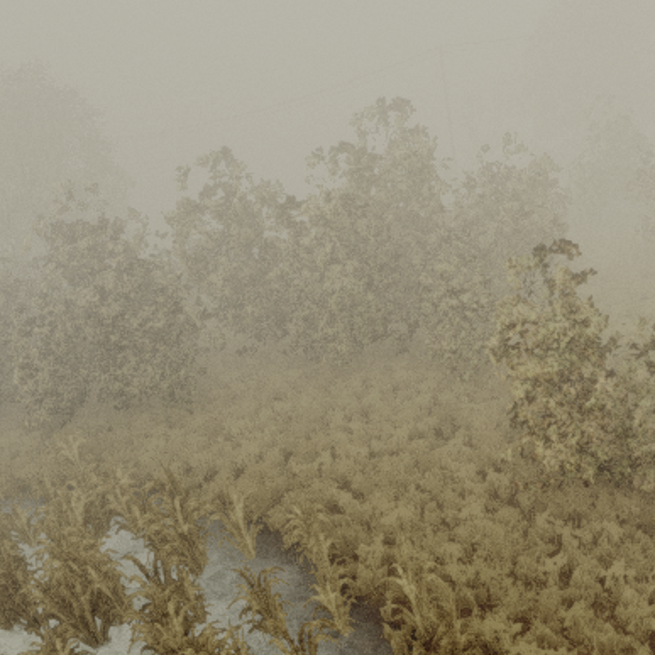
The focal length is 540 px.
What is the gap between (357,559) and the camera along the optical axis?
9.62 metres

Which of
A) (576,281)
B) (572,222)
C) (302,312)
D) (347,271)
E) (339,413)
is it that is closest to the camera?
(576,281)

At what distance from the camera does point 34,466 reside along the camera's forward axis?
15.5 m

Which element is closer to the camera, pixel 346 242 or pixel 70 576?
pixel 70 576

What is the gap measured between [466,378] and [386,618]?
6.80 metres

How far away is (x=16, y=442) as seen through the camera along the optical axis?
661 inches

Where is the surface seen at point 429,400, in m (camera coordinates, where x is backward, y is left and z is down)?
(-14.27, -2.76, 1.94)

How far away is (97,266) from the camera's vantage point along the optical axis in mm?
18285

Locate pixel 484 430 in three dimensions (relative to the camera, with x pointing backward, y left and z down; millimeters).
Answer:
(-11461, -3434, 2231)

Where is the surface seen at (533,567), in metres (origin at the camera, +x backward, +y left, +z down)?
(-8.23, -3.25, 3.76)

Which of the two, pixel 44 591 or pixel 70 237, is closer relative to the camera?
pixel 44 591

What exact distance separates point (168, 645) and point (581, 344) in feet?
25.1

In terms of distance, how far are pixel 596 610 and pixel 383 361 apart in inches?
397

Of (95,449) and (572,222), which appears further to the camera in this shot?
(572,222)

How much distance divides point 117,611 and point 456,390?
28.1ft

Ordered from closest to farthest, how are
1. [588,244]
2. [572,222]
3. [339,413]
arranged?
[339,413], [588,244], [572,222]

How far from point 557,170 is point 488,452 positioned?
11818 millimetres

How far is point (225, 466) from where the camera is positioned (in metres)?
13.1

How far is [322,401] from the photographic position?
15.2 meters

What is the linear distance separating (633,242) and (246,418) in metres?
18.7

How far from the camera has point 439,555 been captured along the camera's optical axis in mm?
8852

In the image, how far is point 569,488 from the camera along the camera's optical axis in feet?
31.1

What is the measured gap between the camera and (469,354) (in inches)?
547
